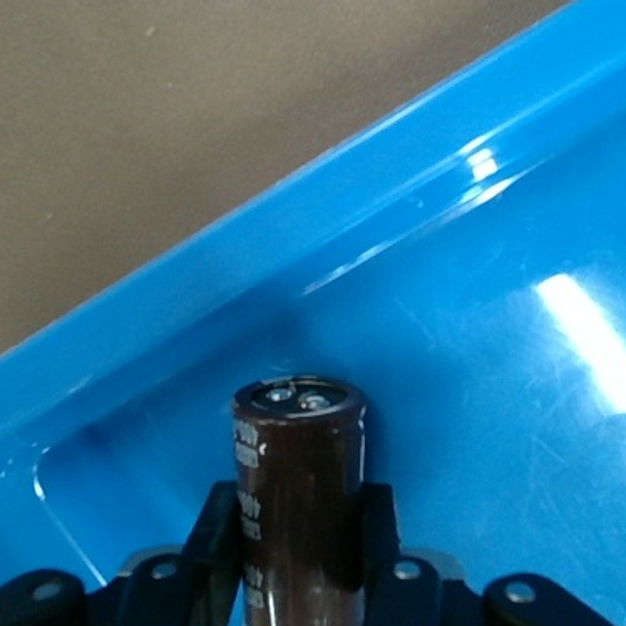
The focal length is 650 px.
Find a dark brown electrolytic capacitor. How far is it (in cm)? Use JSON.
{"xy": [297, 427], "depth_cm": 13.2}
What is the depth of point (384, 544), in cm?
13.1
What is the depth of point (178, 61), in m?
0.147
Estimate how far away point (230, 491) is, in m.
0.158
